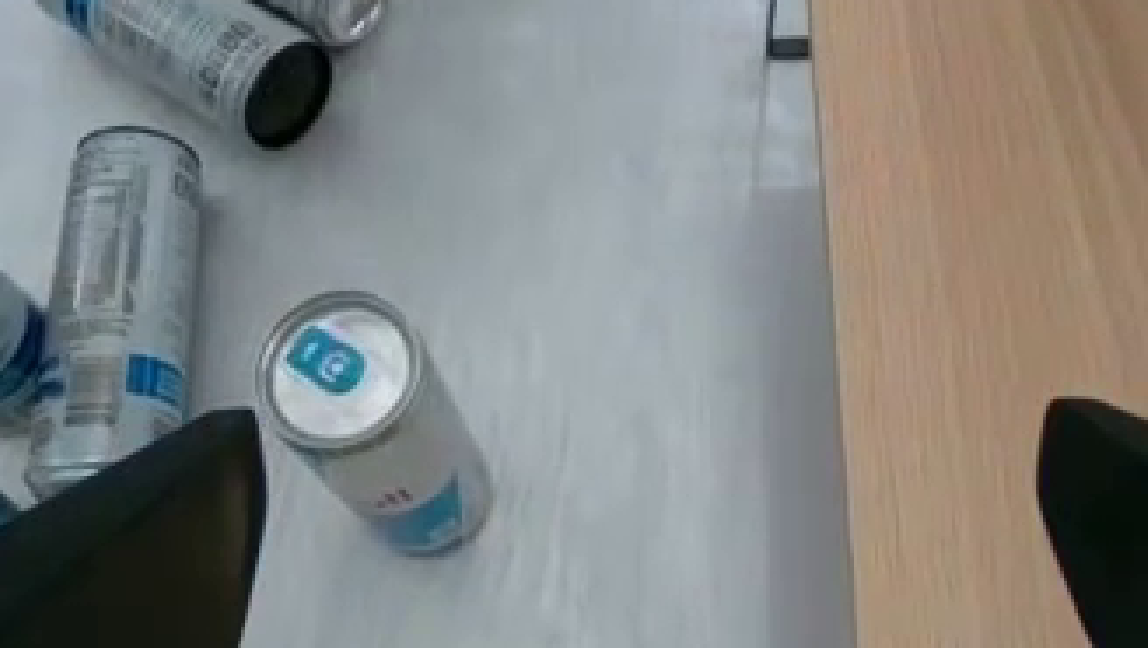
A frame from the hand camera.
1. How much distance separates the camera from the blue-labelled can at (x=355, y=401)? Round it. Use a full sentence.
The depth of the blue-labelled can at (x=355, y=401) is 34 cm.
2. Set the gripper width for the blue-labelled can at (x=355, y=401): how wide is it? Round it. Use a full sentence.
Width-wise, the blue-labelled can at (x=355, y=401) comes in at 5 cm.
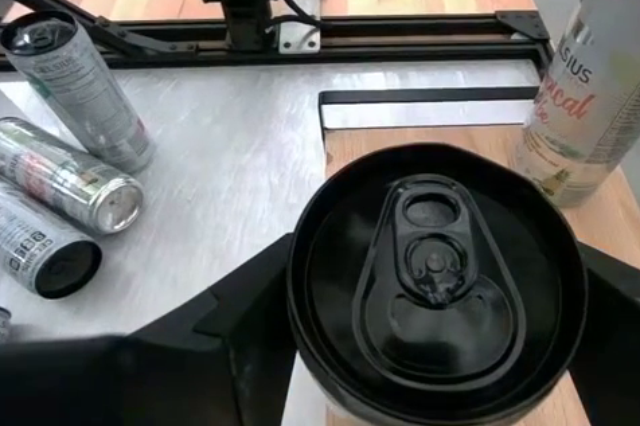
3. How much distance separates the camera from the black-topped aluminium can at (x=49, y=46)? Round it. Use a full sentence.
The depth of the black-topped aluminium can at (x=49, y=46) is 33 cm.
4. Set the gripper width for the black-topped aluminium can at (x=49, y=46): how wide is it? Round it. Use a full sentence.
Width-wise, the black-topped aluminium can at (x=49, y=46) comes in at 6 cm.
